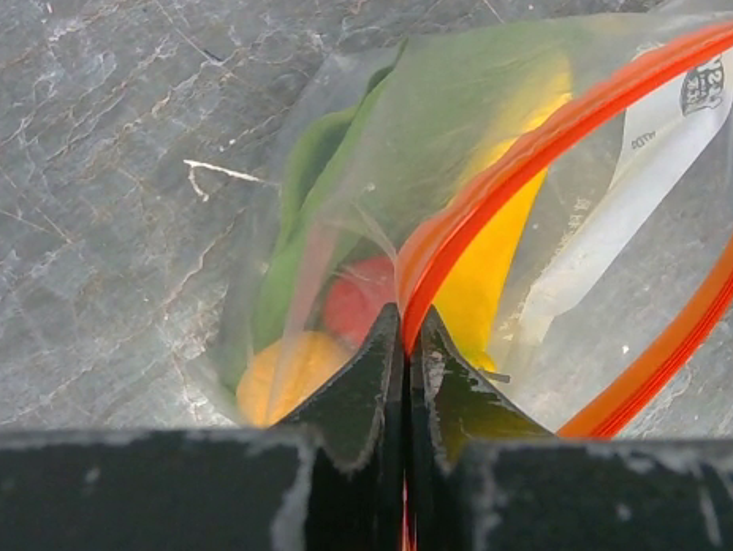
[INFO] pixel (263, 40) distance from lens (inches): 14
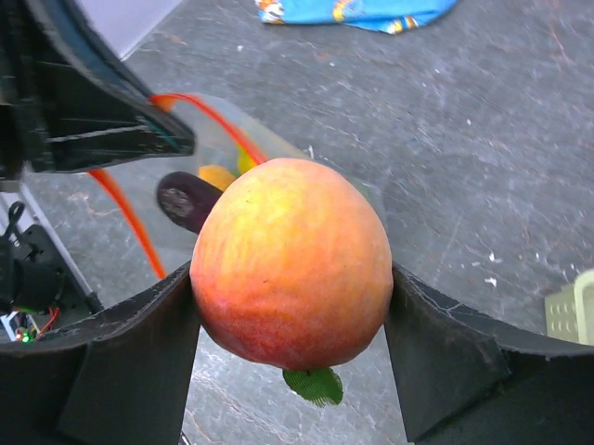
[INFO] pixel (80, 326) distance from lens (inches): 3
